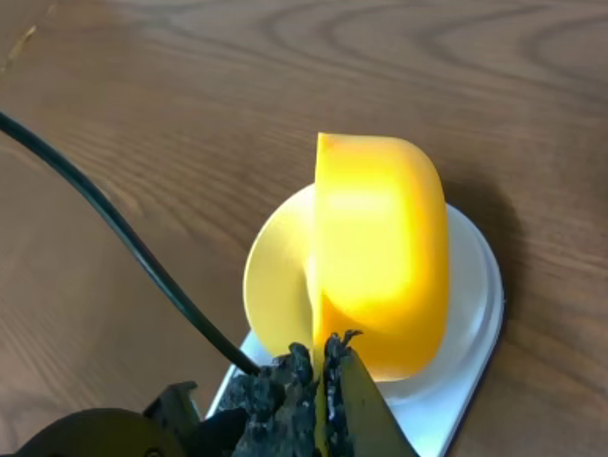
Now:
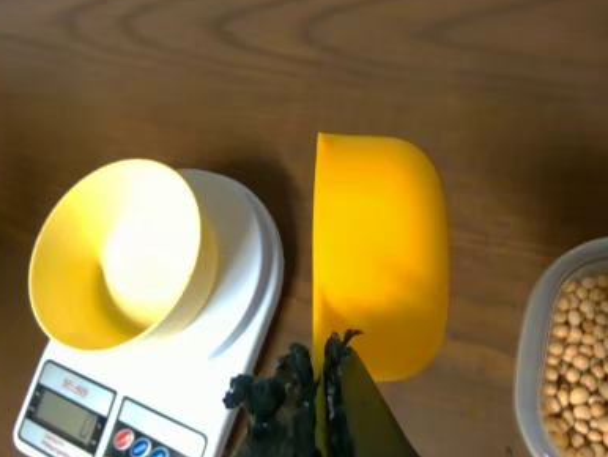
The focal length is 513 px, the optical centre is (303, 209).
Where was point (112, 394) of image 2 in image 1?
hidden
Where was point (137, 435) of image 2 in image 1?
out of view
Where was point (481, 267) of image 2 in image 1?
out of view
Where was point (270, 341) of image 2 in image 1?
[480, 385]
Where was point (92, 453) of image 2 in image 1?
out of view
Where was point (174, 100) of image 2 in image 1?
[377, 112]
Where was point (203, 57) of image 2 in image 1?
[411, 70]
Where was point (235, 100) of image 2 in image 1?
[446, 117]
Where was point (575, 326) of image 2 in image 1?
out of view
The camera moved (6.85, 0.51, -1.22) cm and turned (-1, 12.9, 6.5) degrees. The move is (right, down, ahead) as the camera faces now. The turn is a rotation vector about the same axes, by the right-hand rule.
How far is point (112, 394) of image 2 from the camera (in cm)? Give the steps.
Same point in image 1: hidden, so can't triangulate
Estimated depth ≈ 33.3 cm
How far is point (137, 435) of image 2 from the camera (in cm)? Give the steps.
Same point in image 1: out of view, so can't triangulate
Estimated depth ≈ 31.8 cm
